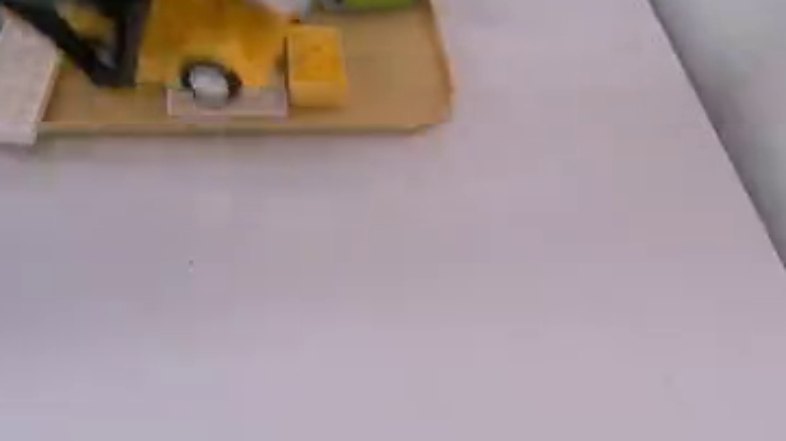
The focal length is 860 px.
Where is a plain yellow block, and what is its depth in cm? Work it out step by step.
Position in the image: (315, 66)
Endpoints: (285, 67), (346, 67)
Apparent span = 346 - 285 = 61 px
Physical span ≈ 3.5 cm
Distance from the camera = focal length · physical span / apparent span = 860 · 3.5 / 61 = 49.3 cm
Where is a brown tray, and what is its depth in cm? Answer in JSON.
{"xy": [411, 92], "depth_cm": 53.5}
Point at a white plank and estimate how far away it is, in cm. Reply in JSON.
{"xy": [14, 83], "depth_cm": 44.3}
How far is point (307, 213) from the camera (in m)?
0.466
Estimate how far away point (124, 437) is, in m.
0.373
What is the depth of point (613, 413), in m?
0.441
